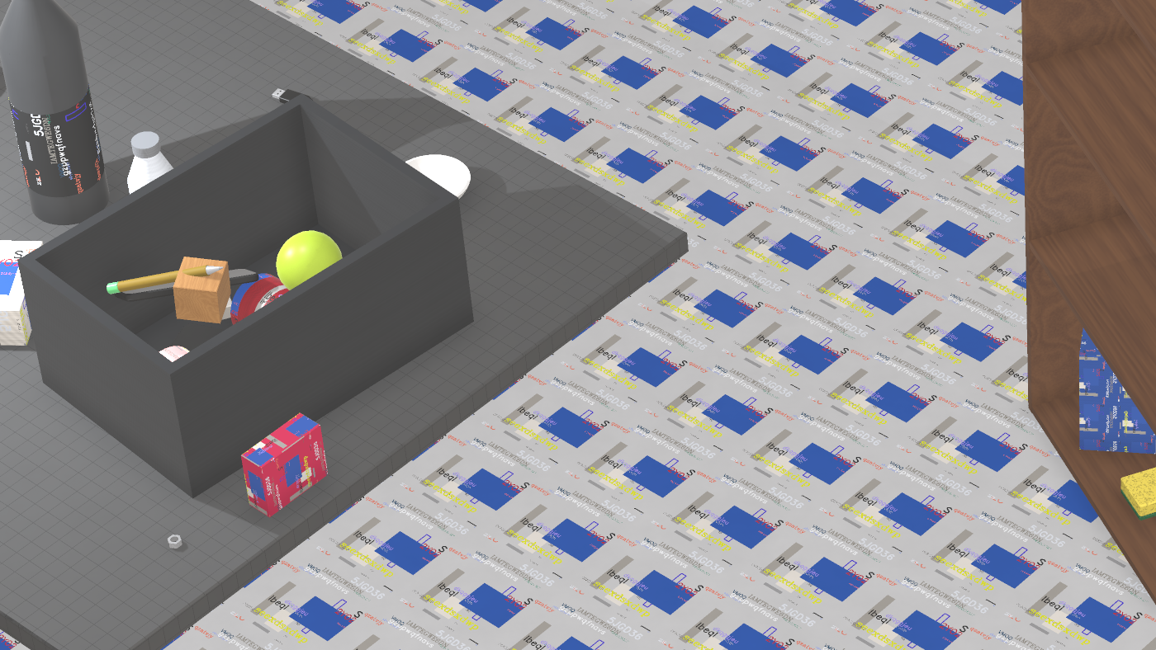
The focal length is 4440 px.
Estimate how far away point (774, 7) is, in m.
6.471
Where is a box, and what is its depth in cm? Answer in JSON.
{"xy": [284, 464], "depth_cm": 449.2}
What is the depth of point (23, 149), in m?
4.849
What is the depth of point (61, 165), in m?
4.843
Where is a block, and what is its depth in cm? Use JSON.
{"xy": [201, 292], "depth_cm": 455.8}
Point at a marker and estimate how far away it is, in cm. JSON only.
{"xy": [158, 279], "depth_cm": 458.6}
